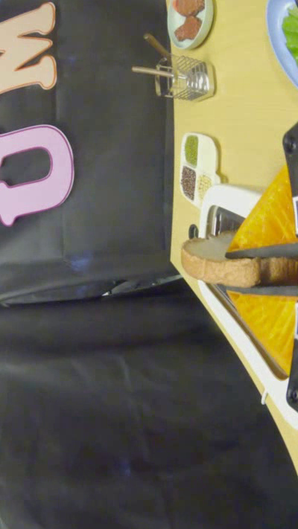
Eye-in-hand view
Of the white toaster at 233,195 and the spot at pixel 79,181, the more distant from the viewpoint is the spot at pixel 79,181.
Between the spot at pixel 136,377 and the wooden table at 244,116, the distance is 62.4 cm.
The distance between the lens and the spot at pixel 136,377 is 57.2 cm.
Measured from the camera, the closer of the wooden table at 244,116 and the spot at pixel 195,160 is the wooden table at 244,116.
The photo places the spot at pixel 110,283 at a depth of 88.9 cm.
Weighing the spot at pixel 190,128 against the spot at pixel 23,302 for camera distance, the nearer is the spot at pixel 190,128.
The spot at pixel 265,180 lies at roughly 30.7 cm from the camera.
